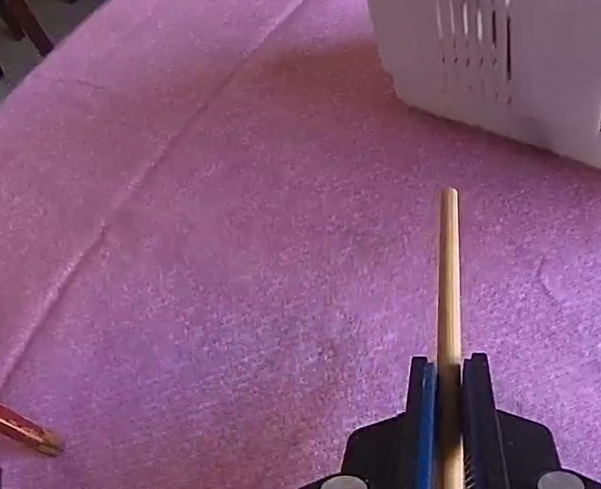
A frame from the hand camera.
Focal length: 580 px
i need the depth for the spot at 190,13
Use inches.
11.4in

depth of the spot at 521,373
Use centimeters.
14.5cm

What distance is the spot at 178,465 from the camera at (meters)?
0.161m

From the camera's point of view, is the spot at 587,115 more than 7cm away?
Yes

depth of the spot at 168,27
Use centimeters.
28.7cm

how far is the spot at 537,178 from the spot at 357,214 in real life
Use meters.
0.061m

